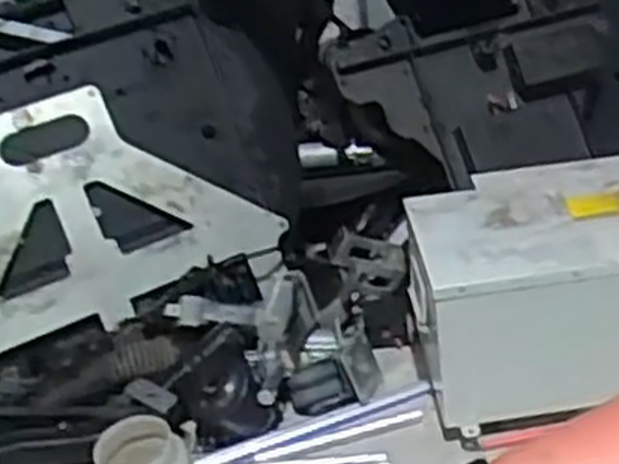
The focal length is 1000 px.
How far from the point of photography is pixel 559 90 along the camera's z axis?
1513 mm

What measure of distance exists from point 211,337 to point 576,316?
443mm

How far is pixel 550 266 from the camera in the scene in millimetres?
1071

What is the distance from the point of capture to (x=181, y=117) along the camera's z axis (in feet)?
4.400

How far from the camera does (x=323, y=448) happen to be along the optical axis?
3.868ft

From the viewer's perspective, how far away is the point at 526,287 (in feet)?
3.513

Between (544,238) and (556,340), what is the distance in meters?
0.117

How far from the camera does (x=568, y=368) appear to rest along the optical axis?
112.0 centimetres

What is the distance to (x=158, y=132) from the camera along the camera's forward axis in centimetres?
132.3

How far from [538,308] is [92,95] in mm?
619

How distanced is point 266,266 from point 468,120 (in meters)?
0.372

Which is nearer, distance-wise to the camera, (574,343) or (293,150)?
(574,343)

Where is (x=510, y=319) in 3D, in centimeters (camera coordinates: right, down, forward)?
(21.9, 9.6, 108.8)

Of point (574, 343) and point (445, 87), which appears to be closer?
point (574, 343)

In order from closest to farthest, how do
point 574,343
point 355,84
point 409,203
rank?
point 574,343
point 409,203
point 355,84

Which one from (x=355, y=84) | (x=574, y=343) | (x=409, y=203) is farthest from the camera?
(x=355, y=84)

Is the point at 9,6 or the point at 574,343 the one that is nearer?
the point at 574,343

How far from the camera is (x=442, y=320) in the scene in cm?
108.5

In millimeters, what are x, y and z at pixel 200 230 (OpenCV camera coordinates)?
(-139, -2, 1320)

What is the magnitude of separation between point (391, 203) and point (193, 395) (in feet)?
1.416

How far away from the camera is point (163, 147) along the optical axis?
4.365 feet

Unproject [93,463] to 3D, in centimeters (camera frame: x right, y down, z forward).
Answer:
(-24.1, 26.1, 117.6)

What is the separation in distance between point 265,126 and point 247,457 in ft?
1.549
